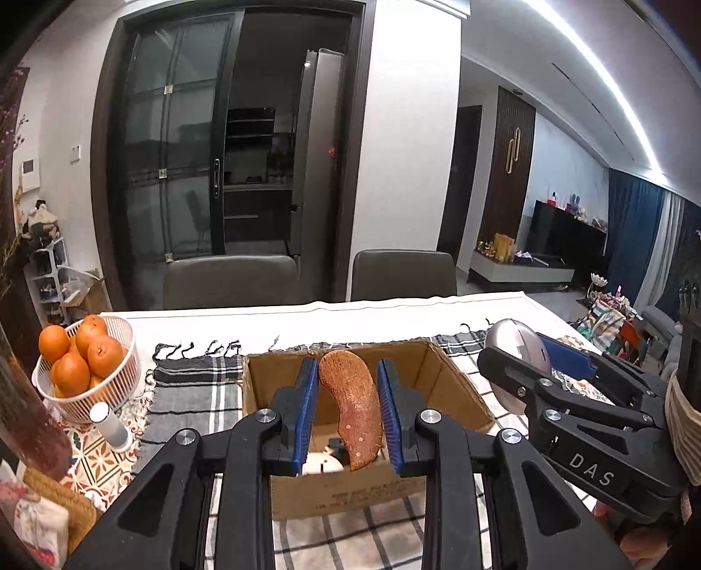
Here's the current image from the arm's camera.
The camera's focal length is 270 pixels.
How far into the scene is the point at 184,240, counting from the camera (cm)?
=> 134.1 centimeters
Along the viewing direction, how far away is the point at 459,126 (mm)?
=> 2646 millimeters
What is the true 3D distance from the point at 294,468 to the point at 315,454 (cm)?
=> 25.8 centimeters
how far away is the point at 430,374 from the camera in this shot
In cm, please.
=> 33.5 centimeters
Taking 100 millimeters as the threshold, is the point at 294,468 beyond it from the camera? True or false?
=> false
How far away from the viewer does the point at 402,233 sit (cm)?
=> 158.0 centimeters
